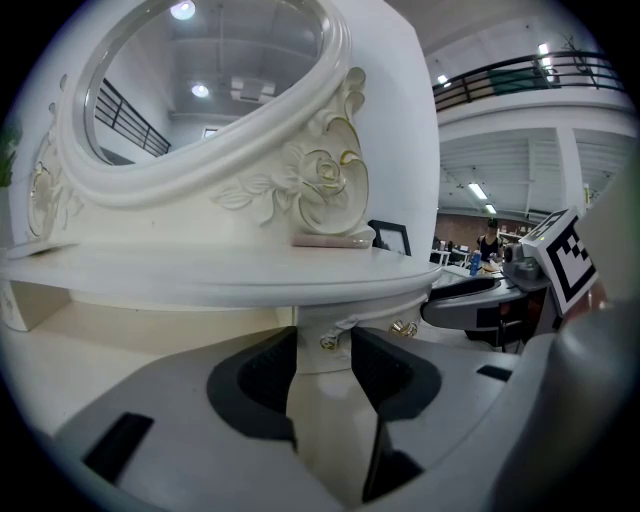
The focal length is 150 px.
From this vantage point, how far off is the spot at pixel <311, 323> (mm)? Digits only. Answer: 98
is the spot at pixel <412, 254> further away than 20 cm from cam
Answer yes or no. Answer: Yes
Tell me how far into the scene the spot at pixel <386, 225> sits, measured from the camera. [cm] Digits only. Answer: 30.9
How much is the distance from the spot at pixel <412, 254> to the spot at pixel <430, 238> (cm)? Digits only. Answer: 10.7
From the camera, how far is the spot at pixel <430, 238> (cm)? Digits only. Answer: 41.0
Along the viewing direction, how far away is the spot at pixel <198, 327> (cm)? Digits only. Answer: 13.6
